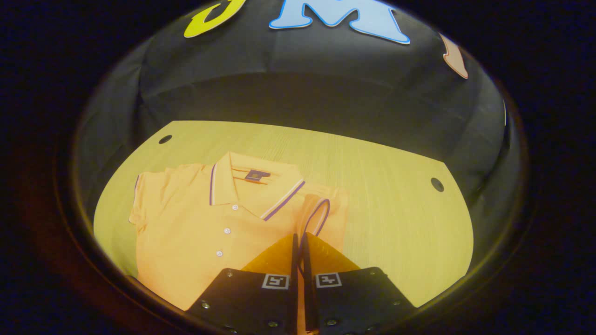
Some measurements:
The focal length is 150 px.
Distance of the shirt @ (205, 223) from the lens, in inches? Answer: The distance from the camera to the shirt @ (205, 223) is 6.8 inches.
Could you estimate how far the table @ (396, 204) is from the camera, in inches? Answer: The table @ (396, 204) has a depth from the camera of 8.7 inches.
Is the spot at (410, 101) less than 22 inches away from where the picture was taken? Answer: yes
